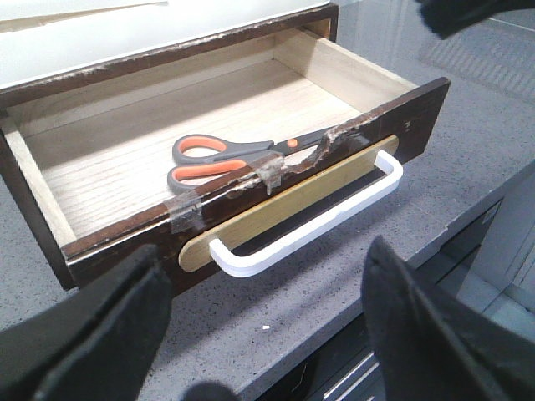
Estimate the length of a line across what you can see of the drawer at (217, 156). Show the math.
Actual size ~ 36.1 cm
Endpoints: (22, 211), (444, 93)
Apparent size = sqrt((444 - 22)**2 + (211 - 93)**2) = 438 px
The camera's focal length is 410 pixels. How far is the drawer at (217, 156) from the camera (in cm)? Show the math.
Depth = focal length * actual size / apparent size = 410 * 36.1 / 438 = 33.8 cm
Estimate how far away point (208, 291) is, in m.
0.40
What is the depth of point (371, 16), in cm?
98.9
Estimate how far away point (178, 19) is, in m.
0.33
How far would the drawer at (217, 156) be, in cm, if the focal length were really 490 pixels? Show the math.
Depth = focal length * actual size / apparent size = 490 * 36.1 / 438 = 40.4 cm
